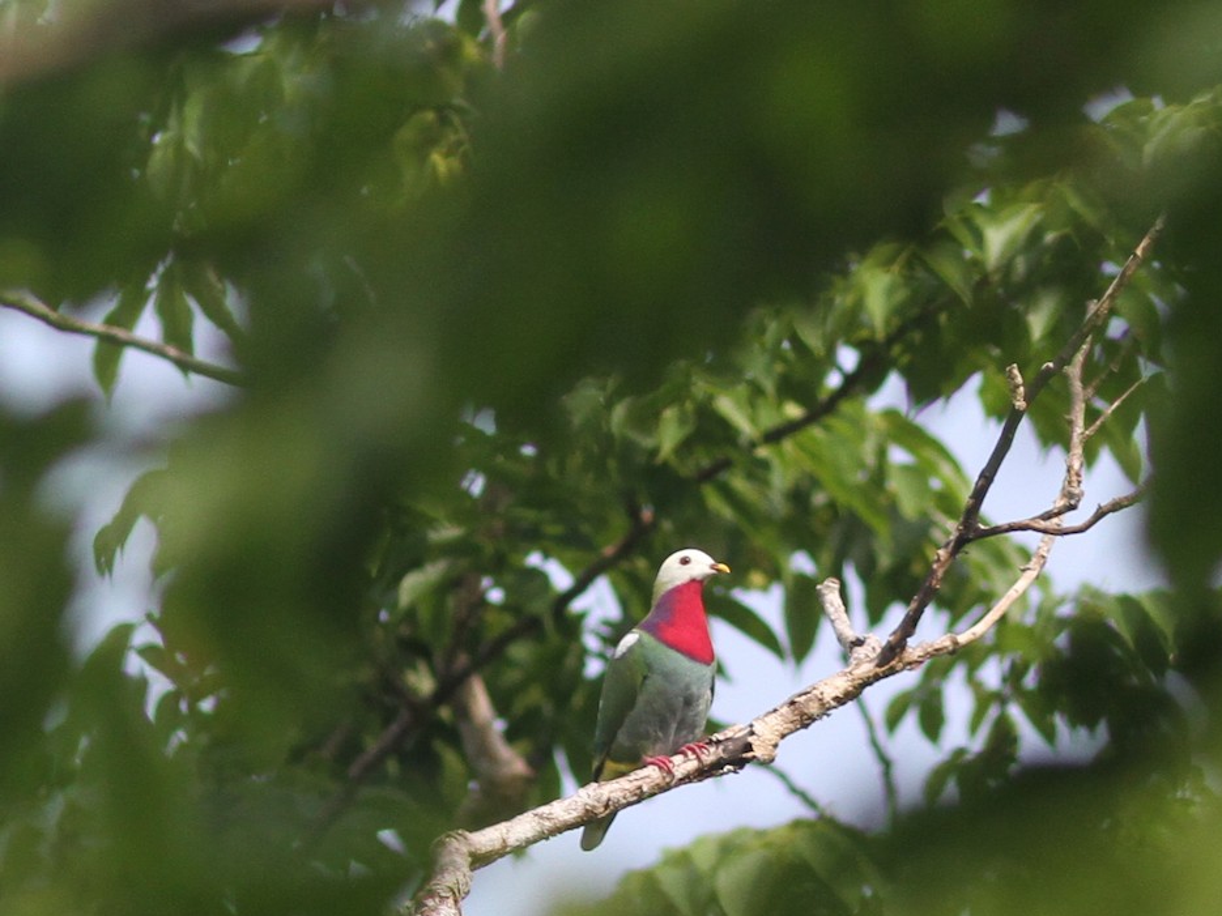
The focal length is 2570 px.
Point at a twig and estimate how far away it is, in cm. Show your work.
Position in the image: (1005, 444)
Edge pixels: (877, 661), (1162, 216)
Apparent span = √((1162 − 877)² + (661 − 216)²) = 528 px
Physical span ≈ 41.0 cm
Distance from the camera = focal length × physical span / apparent span = 2570 × 41.0 / 528 = 199.6 cm
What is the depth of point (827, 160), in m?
0.992
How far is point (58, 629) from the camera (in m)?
0.968
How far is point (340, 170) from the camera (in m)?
1.045
